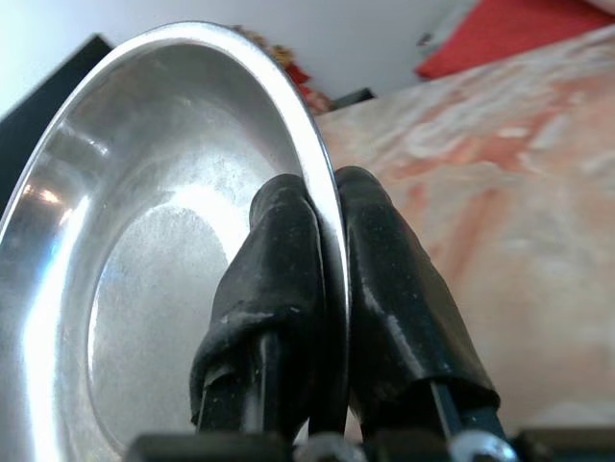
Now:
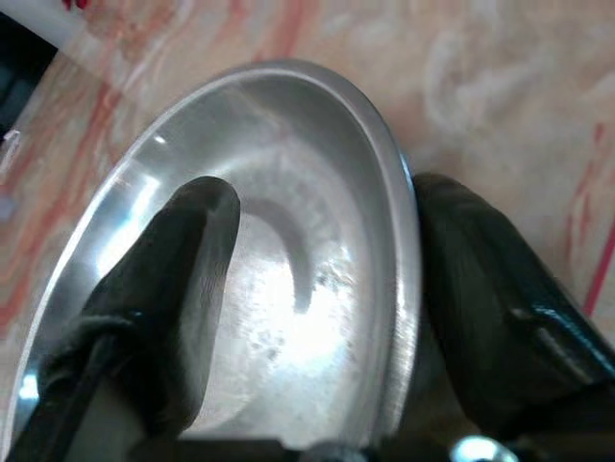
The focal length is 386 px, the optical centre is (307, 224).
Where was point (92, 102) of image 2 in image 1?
hidden
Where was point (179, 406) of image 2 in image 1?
on the gripper
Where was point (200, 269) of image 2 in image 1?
on the gripper
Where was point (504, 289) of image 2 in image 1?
on the gripper
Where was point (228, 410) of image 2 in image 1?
out of view
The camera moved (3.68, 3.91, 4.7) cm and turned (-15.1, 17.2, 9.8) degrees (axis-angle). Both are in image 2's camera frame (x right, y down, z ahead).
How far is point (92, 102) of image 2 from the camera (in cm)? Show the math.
Same point in image 1: hidden, so can't triangulate
Depth ≈ 43.0 cm
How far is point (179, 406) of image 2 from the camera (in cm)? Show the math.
Same point in image 1: it moves with the camera, so can't triangulate
Depth ≈ 6.7 cm
